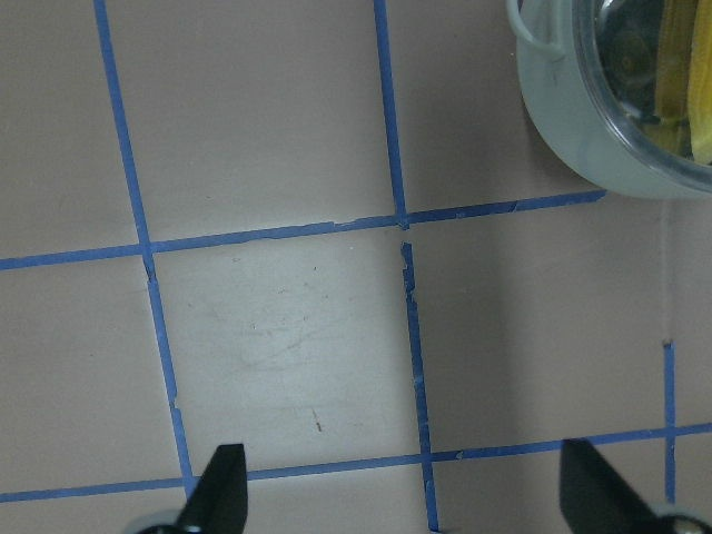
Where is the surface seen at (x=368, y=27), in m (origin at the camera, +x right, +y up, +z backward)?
(0.007, 0.204, -0.440)

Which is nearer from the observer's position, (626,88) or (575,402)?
(626,88)

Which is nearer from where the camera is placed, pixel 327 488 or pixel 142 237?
pixel 142 237

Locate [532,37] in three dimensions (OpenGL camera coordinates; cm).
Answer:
(10.8, 14.5, -32.5)

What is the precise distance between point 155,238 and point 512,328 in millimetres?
343

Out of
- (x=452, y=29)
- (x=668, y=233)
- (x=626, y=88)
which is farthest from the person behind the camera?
(x=668, y=233)

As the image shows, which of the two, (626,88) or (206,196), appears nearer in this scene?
(626,88)

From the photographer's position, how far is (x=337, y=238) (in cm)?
47.2

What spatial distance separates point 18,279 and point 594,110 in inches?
19.91

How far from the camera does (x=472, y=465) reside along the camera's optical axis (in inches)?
20.12

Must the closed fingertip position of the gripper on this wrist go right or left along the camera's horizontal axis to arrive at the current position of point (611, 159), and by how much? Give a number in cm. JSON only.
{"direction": "right", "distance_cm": 15.6}

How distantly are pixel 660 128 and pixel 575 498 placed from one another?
36.1cm

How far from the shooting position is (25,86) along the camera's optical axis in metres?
0.451

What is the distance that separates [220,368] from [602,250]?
0.375 meters

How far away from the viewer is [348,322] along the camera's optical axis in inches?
19.12

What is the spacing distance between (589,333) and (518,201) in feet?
0.469

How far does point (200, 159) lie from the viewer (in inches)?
18.14

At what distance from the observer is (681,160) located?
12.52 inches

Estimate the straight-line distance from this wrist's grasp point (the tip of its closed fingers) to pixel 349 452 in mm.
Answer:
372

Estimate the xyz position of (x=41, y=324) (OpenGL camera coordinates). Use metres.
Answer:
(-0.304, -0.056, -0.489)

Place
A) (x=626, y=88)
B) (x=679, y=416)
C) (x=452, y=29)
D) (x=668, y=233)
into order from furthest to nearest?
(x=679, y=416) → (x=668, y=233) → (x=452, y=29) → (x=626, y=88)

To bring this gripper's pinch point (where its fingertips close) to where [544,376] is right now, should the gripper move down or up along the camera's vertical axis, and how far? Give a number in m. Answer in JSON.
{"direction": "down", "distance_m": 0.048}

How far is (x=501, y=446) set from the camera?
0.507 meters

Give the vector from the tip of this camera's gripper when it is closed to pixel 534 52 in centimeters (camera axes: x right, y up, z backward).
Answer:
(11.1, 21.0, -20.4)

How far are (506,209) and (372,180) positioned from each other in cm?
12.5

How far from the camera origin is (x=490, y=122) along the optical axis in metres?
0.453

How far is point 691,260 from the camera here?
1.552 feet
